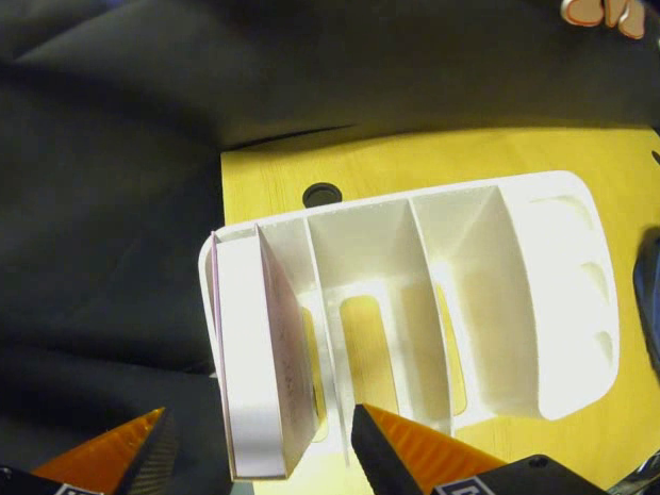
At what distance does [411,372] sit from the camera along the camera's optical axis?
37.9 cm

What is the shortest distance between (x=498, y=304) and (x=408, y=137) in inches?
13.46

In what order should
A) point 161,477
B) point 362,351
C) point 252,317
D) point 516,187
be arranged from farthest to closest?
point 362,351, point 516,187, point 252,317, point 161,477

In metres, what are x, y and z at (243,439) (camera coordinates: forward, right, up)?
(0.152, -0.042, -0.116)

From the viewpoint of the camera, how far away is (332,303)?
42.4 cm

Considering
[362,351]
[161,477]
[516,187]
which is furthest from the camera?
[362,351]

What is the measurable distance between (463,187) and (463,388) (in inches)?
10.80

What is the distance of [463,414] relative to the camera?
1.179 feet

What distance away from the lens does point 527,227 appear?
0.880ft

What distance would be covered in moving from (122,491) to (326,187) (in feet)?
1.554

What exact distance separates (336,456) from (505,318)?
0.856ft

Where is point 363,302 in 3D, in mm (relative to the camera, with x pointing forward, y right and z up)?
(424, 44, -78)

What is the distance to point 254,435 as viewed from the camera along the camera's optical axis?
153 millimetres

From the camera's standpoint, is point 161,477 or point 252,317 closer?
point 161,477

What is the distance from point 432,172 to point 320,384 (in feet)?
1.238

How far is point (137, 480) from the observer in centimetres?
6.8

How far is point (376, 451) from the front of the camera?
0.105 meters

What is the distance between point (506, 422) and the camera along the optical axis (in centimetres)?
35.5

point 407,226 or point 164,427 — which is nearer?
point 164,427

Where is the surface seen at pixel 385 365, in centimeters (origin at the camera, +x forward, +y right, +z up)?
(39.2, 7.3, -16.0)

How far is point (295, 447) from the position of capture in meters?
0.180

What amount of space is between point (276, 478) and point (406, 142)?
0.530 m

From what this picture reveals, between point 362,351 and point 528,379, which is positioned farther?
point 362,351
